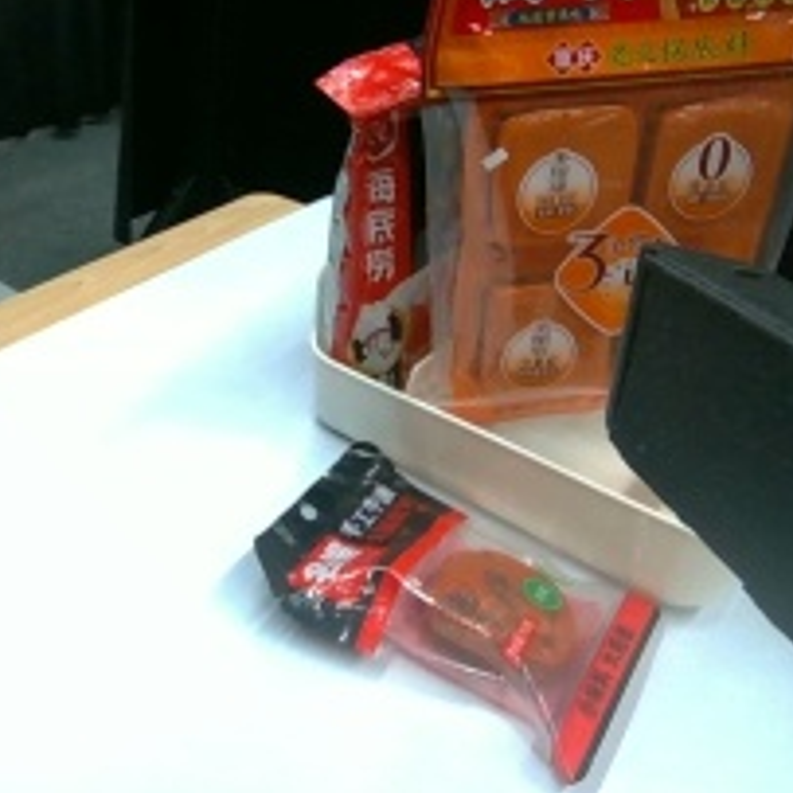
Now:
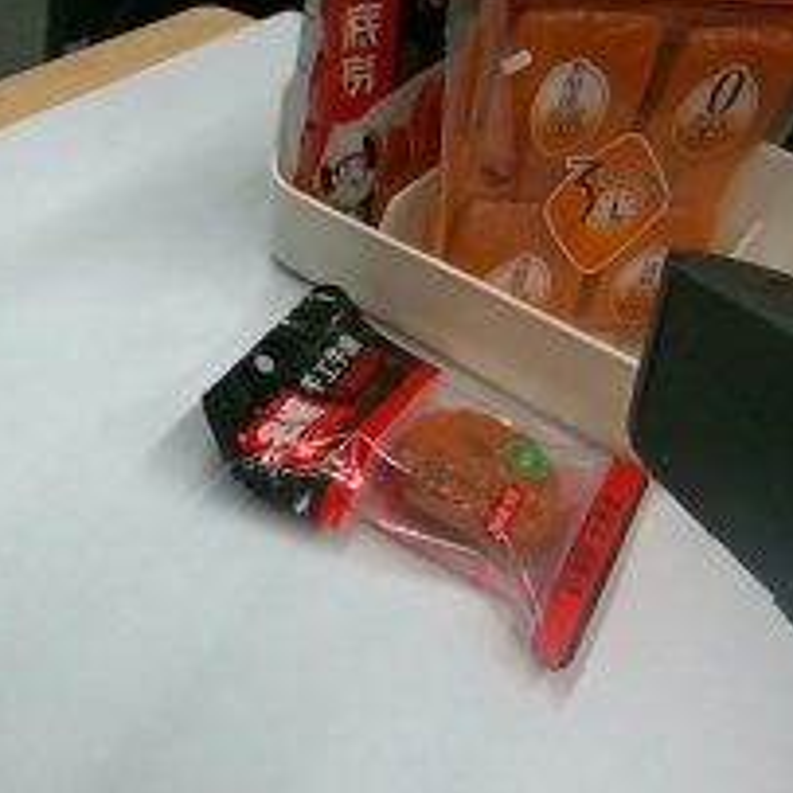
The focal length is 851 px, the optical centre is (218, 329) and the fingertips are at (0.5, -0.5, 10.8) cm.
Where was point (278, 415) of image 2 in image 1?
[321, 556]
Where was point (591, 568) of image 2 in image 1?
[604, 691]
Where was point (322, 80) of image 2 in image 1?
[348, 270]
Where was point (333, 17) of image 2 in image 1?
[355, 221]
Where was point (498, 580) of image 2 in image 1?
[518, 702]
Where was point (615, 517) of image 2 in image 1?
[627, 646]
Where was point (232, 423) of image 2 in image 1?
[281, 564]
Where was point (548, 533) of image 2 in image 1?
[564, 660]
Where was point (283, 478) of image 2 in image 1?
[325, 611]
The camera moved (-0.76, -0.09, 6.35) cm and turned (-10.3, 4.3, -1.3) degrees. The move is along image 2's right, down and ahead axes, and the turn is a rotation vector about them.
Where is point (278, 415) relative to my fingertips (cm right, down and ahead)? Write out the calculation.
In image 1: (321, 556)
Lens distortion: small
With the camera's turn undone = (321, 556) rotated by (10.3, -4.3, 1.3) degrees = (251, 399)
Shift in x = 251 - 278 = -27 px
Pixels from centre = 251 - 218 = 33 px
Depth = (focal length × move right - pixels from centre × move ahead) / shift = (851 × (-0.76) - 33 × 6.35) / (-27) = (-646.76 - 209.55) / (-27) = -856.31 / (-27) = 31.7 cm
Right of the camera = (x - centre x) × depth / focal length = (278 - 218) × 31.7 / 851 = 2.2 cm
Down from the camera = (y - centre y) × depth / focal length = (415 - 329) × 31.7 / 851 = 3.2 cm
From the fingertips = (right, down, depth) - fingertips = (2.2, 3.2, 31.7) - (0.5, -0.5, 10.8) = (1.7, 3.7, 20.9) cm
Between the fingers? no
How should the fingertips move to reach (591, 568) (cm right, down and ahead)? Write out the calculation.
In image 1: (604, 691)
Lens distortion: small
With the camera's turn undone = (604, 691) rotated by (10.3, -4.3, 1.3) degrees = (504, 521)
Shift in x = 504 - 591 = -87 px
Pixels from centre = 504 - 218 = 286 px
Depth = (focal length × move right - pixels from centre × move ahead) / shift = (851 × (-0.76) - 286 × 6.35) / (-87) = (-646.76 - 1816.1) / (-87) = -2462.86 / (-87) = 28.3 cm
Right of the camera ≈ 12.6 cm
Down from the camera ≈ 8.0 cm
From the fingertips = (right, down, depth) - fingertips = (12.6, 8.0, 28.3) - (0.5, -0.5, 10.8) = (12.1, 8.5, 17.5) cm
Between the fingers? no
